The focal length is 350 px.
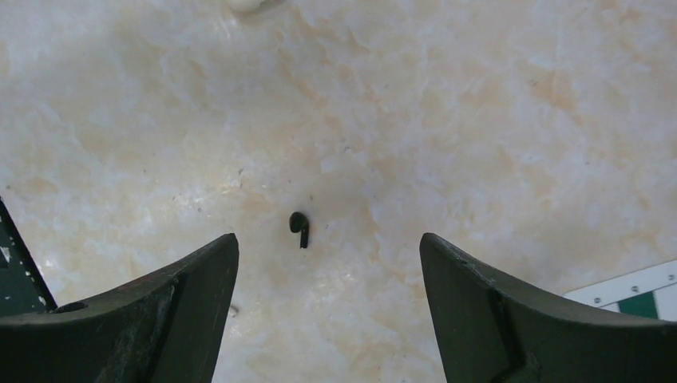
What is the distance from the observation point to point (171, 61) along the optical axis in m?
0.27

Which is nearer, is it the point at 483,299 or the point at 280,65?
the point at 483,299

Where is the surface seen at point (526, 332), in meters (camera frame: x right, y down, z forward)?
(0.038, 0.028, 0.068)

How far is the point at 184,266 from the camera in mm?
103

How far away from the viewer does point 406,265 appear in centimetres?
29.6

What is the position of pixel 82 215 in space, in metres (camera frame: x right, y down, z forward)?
(-0.204, 0.017, 0.272)

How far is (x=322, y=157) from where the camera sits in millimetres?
286

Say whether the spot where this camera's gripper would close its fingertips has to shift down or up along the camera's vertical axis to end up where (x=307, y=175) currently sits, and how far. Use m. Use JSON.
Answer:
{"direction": "up", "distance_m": 0.036}

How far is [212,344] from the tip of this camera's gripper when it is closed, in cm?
5.9

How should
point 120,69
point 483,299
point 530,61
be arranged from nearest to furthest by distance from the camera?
point 483,299 → point 120,69 → point 530,61

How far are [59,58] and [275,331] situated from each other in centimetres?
27.6

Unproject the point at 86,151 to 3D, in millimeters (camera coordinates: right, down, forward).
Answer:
(-200, -34, 270)

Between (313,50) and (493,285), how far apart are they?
24.6 cm

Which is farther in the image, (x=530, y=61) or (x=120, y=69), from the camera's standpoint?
(x=530, y=61)

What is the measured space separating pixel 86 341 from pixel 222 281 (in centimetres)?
6.9

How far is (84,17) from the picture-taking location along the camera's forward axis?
26.6 centimetres

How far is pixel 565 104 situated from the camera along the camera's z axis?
30.1 cm

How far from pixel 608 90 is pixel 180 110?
1.211ft

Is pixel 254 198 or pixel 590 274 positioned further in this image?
pixel 590 274

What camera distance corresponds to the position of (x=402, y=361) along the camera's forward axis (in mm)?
300

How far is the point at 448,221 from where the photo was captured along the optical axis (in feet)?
0.97

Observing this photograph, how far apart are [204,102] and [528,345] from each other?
27.4cm

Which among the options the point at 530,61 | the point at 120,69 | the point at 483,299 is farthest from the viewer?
the point at 530,61

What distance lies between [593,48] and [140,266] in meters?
0.43

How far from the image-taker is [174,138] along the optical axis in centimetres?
27.5

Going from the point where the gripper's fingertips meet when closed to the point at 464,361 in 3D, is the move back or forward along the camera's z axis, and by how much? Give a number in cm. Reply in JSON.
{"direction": "back", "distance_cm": 4.9}

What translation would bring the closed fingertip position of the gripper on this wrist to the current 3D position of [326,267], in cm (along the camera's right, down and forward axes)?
(-0.7, 4.1, 14.1)
